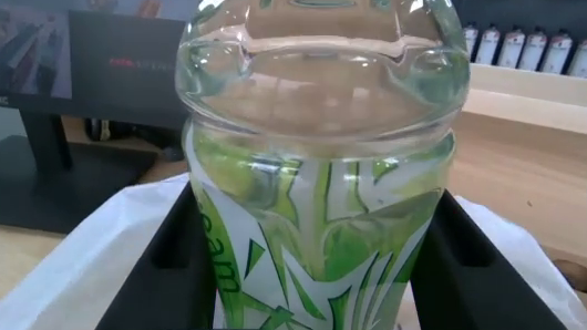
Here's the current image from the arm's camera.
From the lens, the spot at (125,155) is about 51.0 cm away.
Of the spot at (582,274) and the spot at (528,244), the more remote from the camera is the spot at (582,274).
The distance of the spot at (485,216) from the spot at (528,244) is about 3.0 cm.
